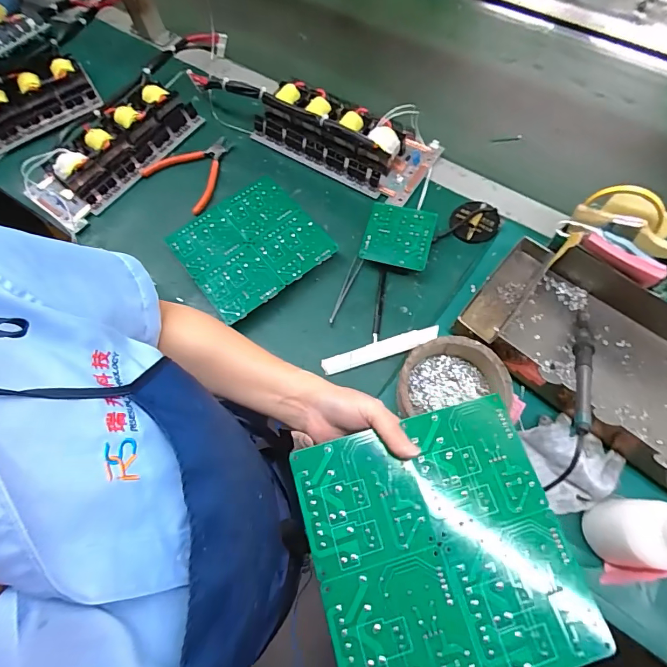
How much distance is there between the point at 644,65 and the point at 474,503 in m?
0.856

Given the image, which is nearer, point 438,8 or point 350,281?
point 350,281

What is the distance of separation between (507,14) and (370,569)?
0.982 metres

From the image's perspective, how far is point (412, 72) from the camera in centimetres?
71.8

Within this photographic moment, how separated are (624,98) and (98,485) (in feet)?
2.971

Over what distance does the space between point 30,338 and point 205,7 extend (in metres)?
0.923

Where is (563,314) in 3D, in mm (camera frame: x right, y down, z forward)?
(300, -25, 533)

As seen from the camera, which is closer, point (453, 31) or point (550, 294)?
point (550, 294)

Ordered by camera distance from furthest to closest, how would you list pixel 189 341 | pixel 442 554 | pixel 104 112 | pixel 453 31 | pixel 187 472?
pixel 453 31 → pixel 104 112 → pixel 189 341 → pixel 442 554 → pixel 187 472

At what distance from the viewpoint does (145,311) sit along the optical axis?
354 mm

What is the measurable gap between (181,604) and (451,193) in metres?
0.605

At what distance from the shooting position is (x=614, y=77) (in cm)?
70.4

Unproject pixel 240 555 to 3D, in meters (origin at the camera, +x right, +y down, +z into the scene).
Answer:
(-0.060, 0.143, 0.264)

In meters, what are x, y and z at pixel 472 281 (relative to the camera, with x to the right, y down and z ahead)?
(0.194, -0.073, 0.573)

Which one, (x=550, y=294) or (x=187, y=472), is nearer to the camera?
(x=187, y=472)

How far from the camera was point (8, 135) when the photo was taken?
686 mm

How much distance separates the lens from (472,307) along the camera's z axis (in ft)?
1.718

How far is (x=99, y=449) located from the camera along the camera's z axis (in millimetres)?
218

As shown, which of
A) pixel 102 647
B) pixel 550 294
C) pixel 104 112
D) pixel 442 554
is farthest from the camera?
pixel 104 112

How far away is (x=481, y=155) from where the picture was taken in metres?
0.673

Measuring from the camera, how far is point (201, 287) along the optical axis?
555mm

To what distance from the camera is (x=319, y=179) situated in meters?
0.651

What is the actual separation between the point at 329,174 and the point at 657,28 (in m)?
0.680
